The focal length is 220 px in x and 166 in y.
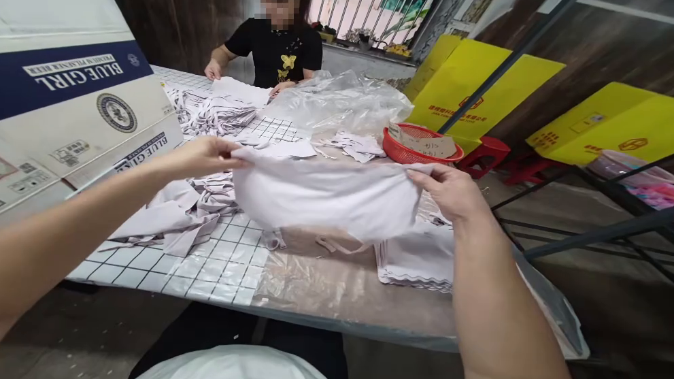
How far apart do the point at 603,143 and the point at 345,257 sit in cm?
247.0

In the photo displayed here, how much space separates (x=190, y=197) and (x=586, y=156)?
2.738 meters

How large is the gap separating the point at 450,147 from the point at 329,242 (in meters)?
0.744

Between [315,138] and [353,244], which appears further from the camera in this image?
[315,138]

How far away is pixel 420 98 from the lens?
1598mm

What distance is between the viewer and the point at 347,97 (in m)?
0.896

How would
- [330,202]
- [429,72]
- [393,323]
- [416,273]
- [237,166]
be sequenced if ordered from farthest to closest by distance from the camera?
[429,72] → [416,273] → [393,323] → [330,202] → [237,166]

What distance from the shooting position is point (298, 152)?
690 mm

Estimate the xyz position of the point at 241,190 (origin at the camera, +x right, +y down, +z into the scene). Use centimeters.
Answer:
(-15.8, 0.3, 33.9)

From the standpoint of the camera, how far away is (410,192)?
1.145 ft

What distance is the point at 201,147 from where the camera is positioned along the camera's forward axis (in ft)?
0.815

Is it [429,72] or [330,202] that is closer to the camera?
[330,202]

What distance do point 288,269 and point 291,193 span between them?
210mm

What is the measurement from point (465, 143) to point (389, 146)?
4.810 ft

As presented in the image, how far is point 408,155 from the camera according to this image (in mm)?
850

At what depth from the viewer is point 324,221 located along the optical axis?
1.147 feet

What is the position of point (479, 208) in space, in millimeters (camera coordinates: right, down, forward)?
(172, 30, 292)

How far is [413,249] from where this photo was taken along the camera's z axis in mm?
477

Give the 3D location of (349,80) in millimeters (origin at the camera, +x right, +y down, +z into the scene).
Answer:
(50, -672, 1000)

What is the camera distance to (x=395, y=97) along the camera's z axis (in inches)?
35.63

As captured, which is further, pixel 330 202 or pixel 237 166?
pixel 330 202

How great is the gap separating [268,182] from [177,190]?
0.216 metres

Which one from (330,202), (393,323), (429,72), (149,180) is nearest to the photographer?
(149,180)
